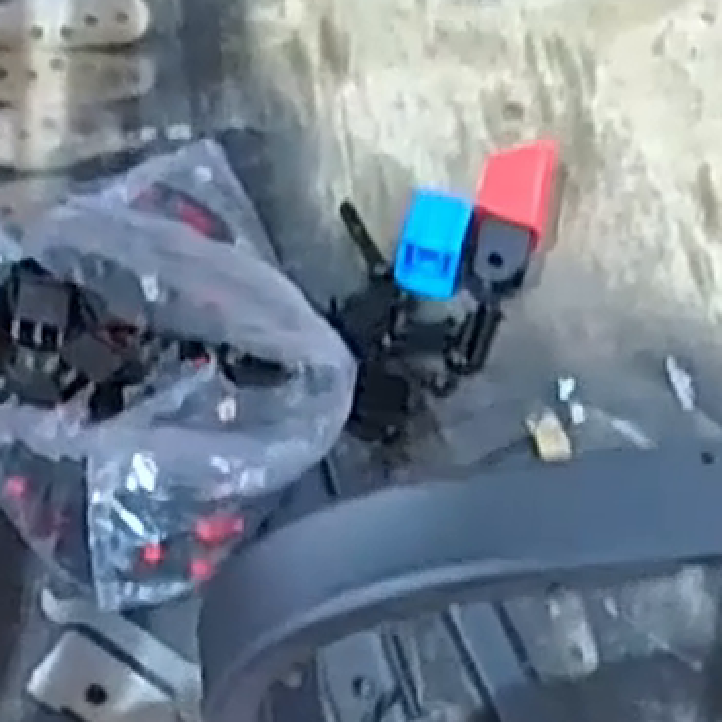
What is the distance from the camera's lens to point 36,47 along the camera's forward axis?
0.803 metres

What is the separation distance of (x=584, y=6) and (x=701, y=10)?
6.7 centimetres

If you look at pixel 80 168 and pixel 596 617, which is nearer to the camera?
pixel 596 617

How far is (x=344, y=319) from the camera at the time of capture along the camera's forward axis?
722 millimetres

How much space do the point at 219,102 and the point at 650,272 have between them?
244 millimetres

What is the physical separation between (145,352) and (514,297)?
0.186 m

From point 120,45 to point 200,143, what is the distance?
81mm

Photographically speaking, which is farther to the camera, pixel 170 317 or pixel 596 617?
pixel 596 617

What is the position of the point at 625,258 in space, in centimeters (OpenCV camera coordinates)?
(13.6, -5.2, 76.4)

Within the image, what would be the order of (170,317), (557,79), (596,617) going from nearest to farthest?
(170,317), (596,617), (557,79)

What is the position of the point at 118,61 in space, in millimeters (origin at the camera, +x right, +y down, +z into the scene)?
(-130, -160, 803)

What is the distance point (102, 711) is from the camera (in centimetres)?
62.7

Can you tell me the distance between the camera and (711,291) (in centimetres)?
75.4

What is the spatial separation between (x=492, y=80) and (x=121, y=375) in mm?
274

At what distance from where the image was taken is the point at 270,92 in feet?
2.622

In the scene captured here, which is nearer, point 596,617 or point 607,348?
point 596,617

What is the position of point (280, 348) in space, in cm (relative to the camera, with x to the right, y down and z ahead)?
(-3.3, -0.5, 60.0)

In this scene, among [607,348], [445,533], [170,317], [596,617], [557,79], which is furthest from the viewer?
[557,79]

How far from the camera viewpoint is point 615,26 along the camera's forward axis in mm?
842

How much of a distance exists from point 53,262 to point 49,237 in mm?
32

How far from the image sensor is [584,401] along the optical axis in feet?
2.359

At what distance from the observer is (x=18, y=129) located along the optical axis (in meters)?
0.778

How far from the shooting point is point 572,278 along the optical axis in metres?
0.754
